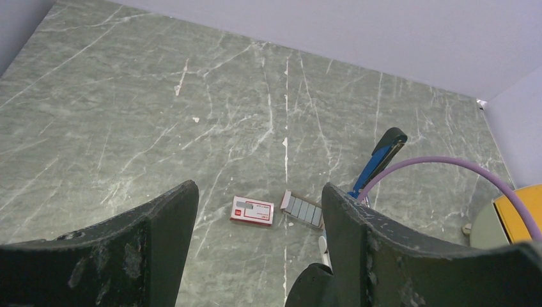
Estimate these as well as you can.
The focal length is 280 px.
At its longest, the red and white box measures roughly 2.7 in.
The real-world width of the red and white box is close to 1.5 in.
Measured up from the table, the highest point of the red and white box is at 0.7 in.
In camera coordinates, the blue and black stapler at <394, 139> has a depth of 16.9 in.
